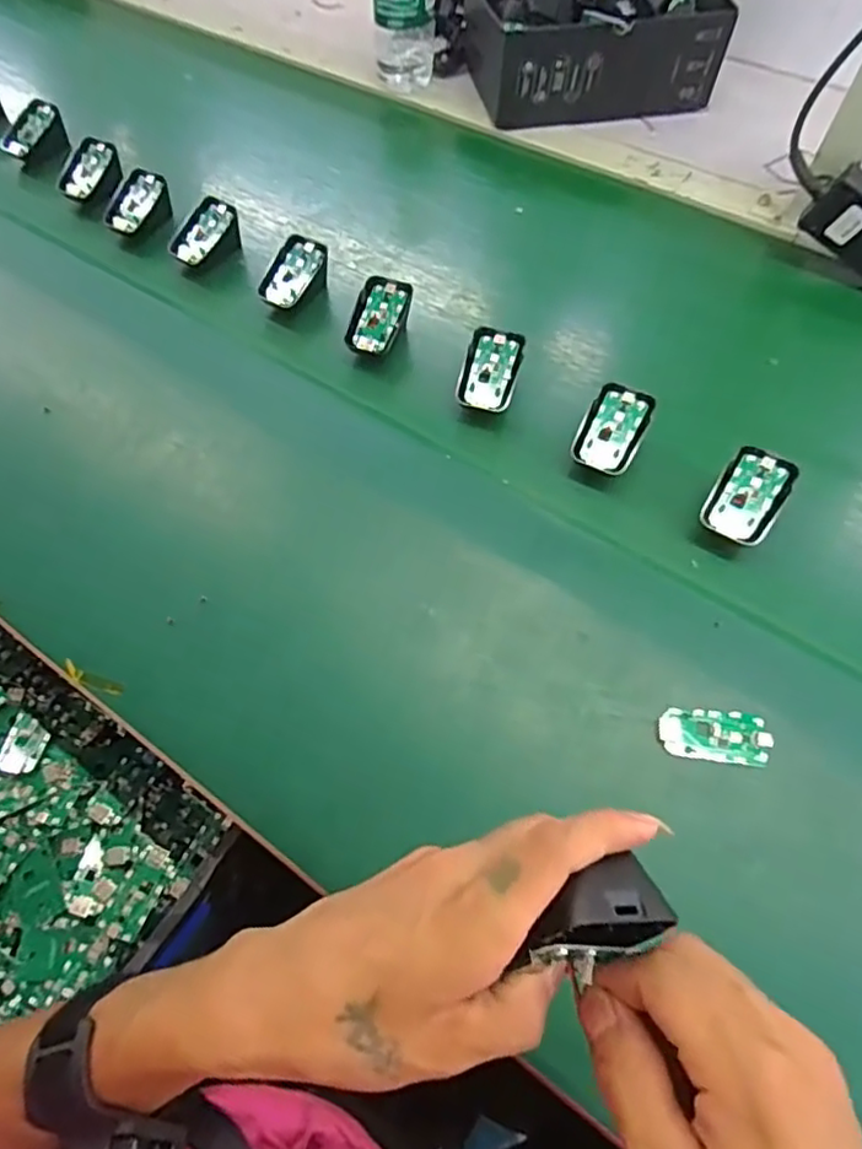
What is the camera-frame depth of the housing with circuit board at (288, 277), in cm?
62.5
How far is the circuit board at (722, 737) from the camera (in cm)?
41.8
